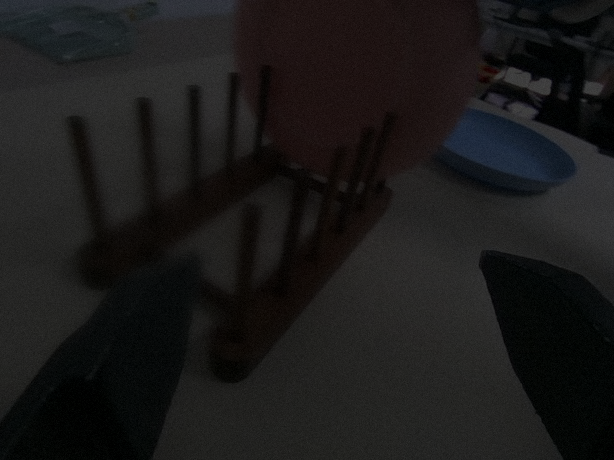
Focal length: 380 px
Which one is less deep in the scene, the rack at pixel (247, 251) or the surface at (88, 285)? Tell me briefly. Pretty sure it's the rack at pixel (247, 251).
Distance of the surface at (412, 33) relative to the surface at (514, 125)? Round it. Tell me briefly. roughly 38 cm
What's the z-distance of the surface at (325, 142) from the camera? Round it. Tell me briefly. Around 29 cm.
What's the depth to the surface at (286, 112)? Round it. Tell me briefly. Roughly 29 cm from the viewpoint.
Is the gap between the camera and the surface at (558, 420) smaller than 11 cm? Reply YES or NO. YES
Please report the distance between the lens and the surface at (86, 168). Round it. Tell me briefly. It's 18 cm away.
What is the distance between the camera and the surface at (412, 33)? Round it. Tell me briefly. Approximately 22 cm.
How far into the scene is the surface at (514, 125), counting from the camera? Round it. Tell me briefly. Its depth is about 53 cm.
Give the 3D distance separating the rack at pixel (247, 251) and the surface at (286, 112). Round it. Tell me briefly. roughly 18 cm
